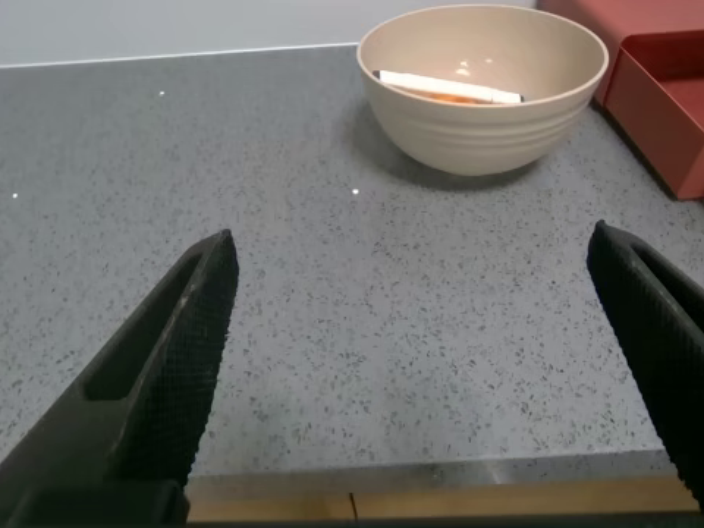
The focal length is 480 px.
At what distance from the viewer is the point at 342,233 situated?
0.376 meters

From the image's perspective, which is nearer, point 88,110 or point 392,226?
point 392,226

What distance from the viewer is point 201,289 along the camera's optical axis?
0.099m

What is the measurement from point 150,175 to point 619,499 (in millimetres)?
445

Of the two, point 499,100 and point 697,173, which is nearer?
point 697,173

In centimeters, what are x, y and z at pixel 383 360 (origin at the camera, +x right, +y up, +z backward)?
(2.0, -6.0, -29.5)

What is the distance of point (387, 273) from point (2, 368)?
0.259 meters

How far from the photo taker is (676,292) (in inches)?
3.62

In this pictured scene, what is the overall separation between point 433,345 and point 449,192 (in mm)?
156

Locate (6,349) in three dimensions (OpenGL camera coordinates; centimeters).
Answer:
(-22.8, -5.7, -32.3)

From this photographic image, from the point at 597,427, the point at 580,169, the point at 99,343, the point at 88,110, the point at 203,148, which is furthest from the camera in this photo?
the point at 88,110

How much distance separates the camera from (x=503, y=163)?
0.368m

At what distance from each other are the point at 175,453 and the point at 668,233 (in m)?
0.386

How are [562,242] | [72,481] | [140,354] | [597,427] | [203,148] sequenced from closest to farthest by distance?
[72,481]
[140,354]
[597,427]
[562,242]
[203,148]

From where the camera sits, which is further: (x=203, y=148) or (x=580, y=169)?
(x=203, y=148)

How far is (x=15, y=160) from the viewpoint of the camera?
0.485 metres

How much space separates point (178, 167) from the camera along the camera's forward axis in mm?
457

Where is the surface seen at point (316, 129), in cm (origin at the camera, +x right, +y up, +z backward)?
(-3.6, 13.7, -48.5)

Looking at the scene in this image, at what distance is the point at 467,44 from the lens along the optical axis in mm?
450

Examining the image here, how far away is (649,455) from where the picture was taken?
0.246m

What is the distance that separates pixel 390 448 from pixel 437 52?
1.203 feet

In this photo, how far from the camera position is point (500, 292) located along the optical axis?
32.4 centimetres

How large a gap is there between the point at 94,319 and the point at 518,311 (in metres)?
0.290
